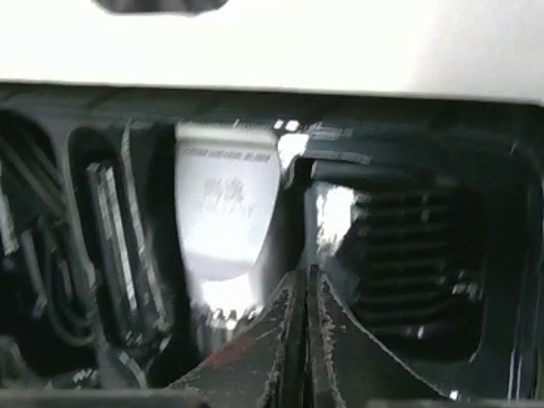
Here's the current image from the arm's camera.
The spot at (374, 321) is how far from the camera, in mm?
about 154 millimeters
The spot at (222, 65) — depth, in mm?
about 137 millimeters
Depth to the spot at (265, 259), please. (in mm)
about 172 millimeters
Need depth of the spot at (142, 247) from the camera. (in mm)
about 187 millimeters
For this image, determine the depth of the spot at (354, 123). (in mm)
about 135 millimeters
Please give distance of the spot at (265, 259) from the spot at (222, 65). (in mm)
about 61 millimeters
